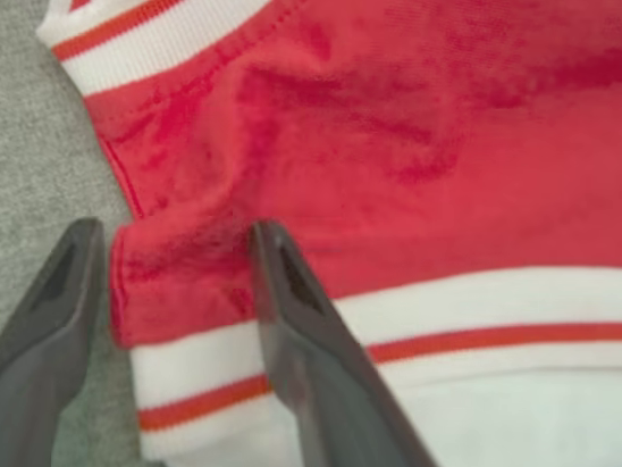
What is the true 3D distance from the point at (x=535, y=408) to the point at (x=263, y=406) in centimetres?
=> 4.9
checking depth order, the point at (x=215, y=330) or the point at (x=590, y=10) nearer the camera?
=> point at (x=215, y=330)
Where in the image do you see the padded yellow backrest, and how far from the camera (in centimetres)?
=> not in this picture
